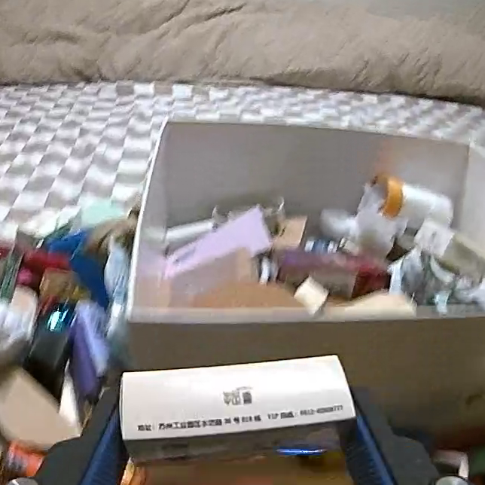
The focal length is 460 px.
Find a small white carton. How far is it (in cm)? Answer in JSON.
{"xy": [233, 406], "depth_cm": 10.4}
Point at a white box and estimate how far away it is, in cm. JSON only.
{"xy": [388, 346], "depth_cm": 19.5}
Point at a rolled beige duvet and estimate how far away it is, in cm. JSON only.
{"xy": [275, 43], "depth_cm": 97.8}
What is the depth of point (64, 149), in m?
0.612
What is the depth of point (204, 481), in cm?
20.4
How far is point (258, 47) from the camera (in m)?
0.973
